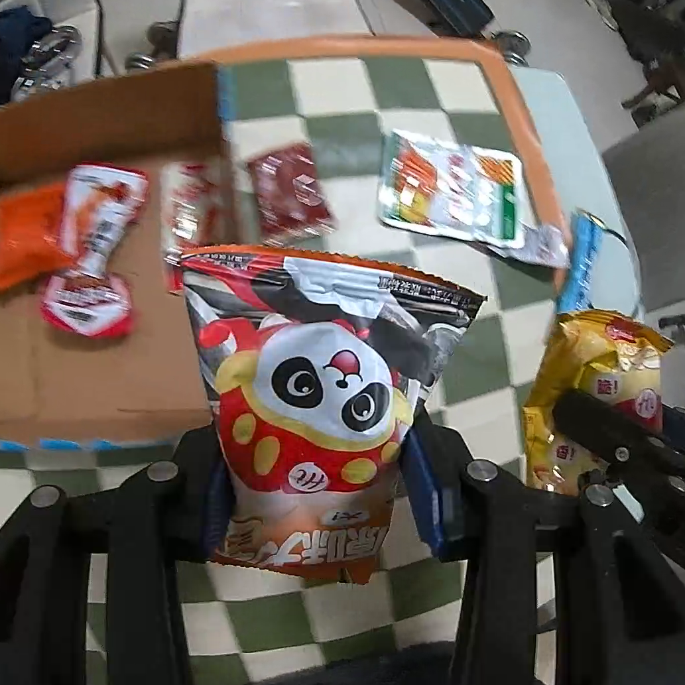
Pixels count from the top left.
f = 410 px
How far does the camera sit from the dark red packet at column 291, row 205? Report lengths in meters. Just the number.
0.345

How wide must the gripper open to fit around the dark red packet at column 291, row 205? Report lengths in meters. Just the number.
0.058

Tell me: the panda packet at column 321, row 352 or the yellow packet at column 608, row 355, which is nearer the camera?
panda packet

